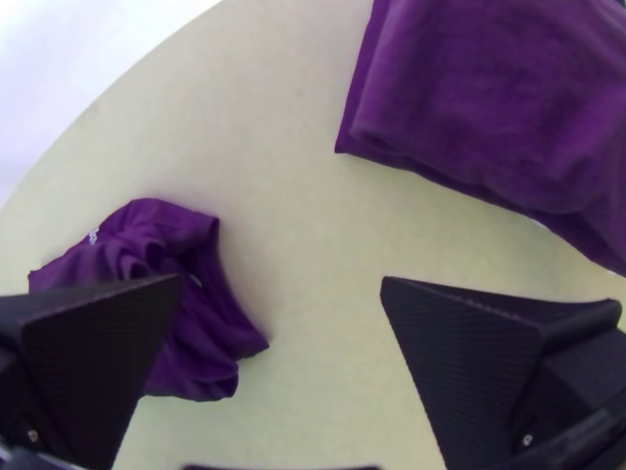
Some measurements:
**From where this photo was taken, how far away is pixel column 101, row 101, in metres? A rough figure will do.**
About 0.30 metres.

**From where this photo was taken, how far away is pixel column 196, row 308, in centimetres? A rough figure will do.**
Roughly 27 centimetres from the viewpoint.

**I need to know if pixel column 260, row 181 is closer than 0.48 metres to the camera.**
yep

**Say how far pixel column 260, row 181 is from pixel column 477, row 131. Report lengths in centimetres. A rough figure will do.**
Looks like 19 centimetres.

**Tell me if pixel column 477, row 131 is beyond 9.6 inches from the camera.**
nope

